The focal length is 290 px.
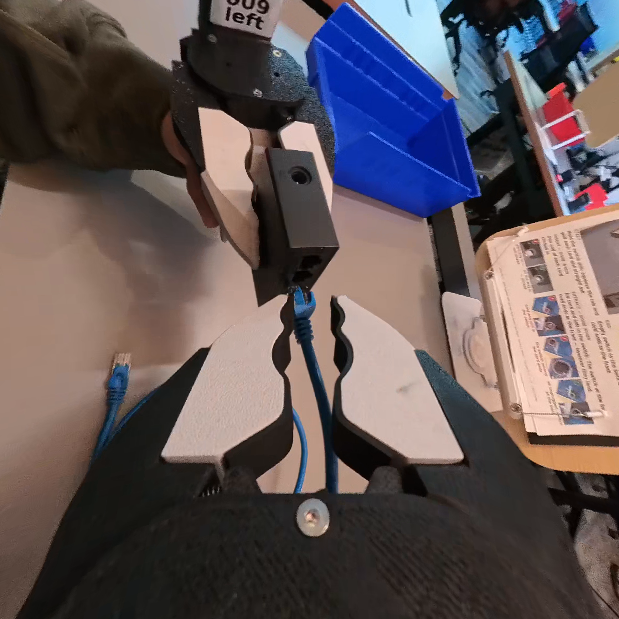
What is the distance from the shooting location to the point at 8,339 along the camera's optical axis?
0.658 feet

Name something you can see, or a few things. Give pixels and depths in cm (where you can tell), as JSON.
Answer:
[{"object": "blue bin", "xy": [396, 130], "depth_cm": 59.4}, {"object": "black switch", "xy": [296, 216], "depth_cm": 12.2}, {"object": "pale table", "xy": [63, 271], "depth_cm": 22.8}, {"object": "blue ethernet cord", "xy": [316, 382]}]

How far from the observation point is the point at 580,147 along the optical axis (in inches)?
71.96

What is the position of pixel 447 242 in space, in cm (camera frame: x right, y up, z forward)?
(29.4, 14.1, 61.2)

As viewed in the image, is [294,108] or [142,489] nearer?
[142,489]

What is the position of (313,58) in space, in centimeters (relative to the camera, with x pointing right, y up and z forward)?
(0.6, 35.8, 42.2)

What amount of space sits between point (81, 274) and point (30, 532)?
17.9 centimetres

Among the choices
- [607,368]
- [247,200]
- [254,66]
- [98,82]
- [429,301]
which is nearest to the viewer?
[247,200]

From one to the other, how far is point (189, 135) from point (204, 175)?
2.3 centimetres

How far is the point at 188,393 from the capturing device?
7.8cm

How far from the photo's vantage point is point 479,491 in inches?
2.21

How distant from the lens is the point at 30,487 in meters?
0.19

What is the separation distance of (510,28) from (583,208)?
4.66m

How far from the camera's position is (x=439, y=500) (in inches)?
2.14

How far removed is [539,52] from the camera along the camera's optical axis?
10.446 ft

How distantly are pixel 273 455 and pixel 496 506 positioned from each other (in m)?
0.05

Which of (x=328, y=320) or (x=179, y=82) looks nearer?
(x=179, y=82)

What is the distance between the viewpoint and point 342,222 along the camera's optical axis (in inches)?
17.15
